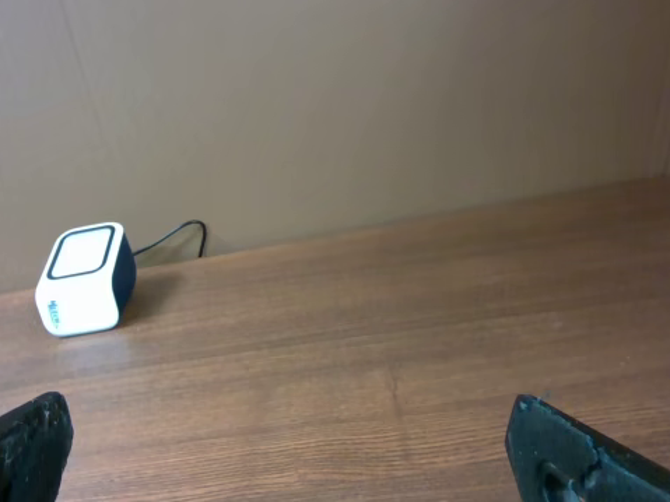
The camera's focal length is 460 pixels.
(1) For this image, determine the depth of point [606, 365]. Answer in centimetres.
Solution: 35.5 cm
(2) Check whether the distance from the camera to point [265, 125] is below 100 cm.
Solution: yes
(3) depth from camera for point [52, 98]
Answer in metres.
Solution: 0.523 m
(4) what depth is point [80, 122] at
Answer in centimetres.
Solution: 53.9 cm
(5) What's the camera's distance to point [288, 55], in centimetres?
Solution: 53.6 cm
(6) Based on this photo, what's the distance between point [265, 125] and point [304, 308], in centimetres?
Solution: 24.5 cm
